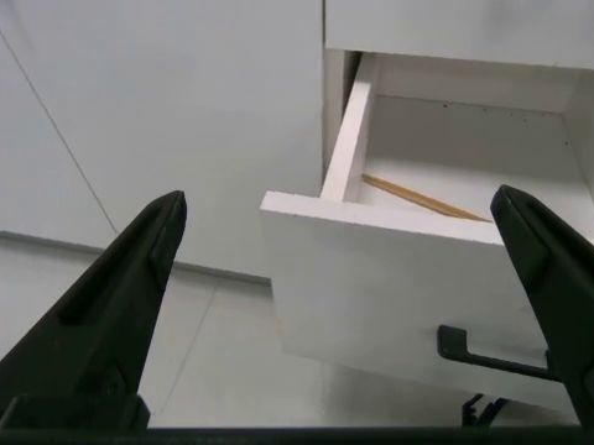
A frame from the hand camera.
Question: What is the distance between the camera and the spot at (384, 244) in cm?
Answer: 24 cm

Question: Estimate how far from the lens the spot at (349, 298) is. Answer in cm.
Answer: 30 cm

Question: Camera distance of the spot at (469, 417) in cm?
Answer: 66 cm

